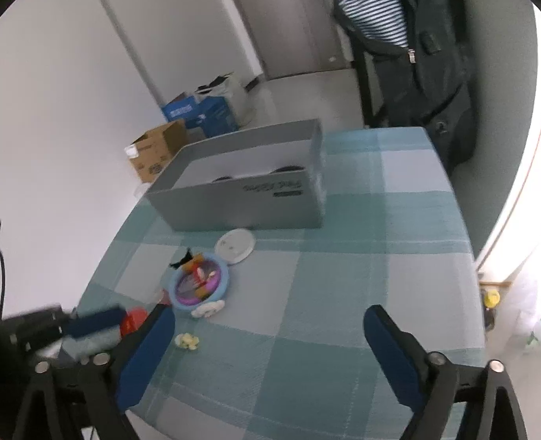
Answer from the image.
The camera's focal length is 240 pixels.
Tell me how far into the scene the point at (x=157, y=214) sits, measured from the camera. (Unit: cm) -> Around 32.5 centimetres.
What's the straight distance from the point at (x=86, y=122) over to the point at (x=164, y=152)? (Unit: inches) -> Close to 17.1 inches.
